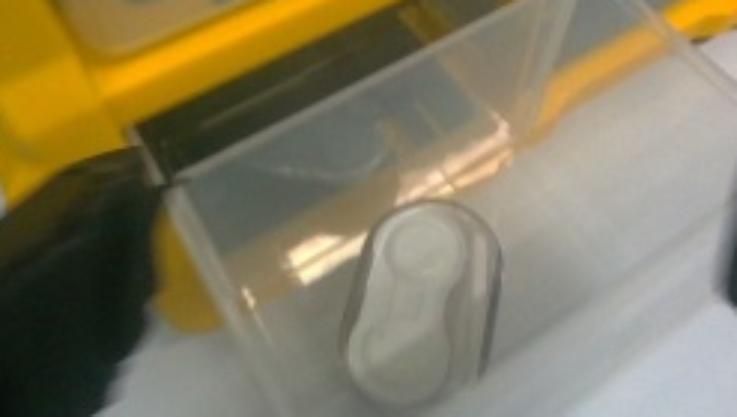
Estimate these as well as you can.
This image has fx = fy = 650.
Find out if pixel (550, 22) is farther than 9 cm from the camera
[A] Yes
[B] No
A
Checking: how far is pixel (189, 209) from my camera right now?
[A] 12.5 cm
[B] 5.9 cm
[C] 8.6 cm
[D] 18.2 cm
A
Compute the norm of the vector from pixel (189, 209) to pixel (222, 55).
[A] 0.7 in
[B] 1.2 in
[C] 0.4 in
B
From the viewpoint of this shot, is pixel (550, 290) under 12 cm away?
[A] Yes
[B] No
B
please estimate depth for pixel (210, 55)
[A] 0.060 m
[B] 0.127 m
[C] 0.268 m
B
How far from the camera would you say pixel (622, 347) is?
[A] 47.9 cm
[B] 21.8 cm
B
